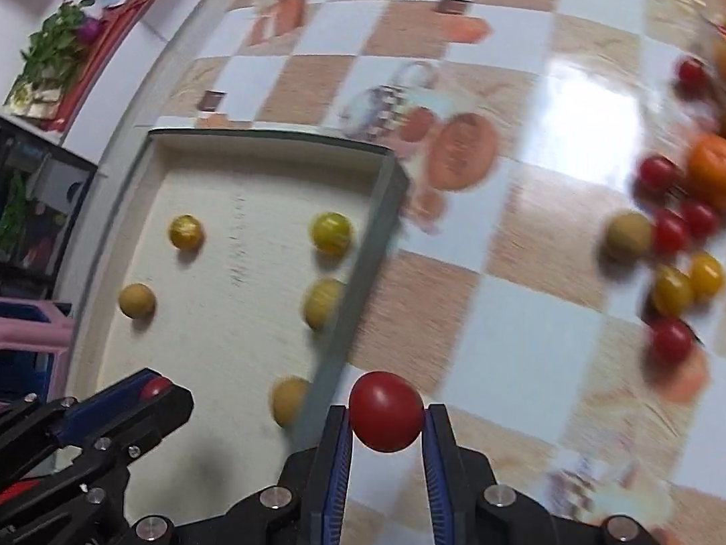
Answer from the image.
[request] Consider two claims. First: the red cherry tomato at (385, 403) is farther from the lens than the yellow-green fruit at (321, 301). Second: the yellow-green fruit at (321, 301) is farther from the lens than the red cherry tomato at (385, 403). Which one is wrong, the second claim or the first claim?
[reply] the first claim
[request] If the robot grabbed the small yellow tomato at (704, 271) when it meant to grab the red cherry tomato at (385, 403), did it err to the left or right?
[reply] right
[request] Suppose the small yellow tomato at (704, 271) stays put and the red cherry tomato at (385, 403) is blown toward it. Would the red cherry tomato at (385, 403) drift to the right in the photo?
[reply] yes
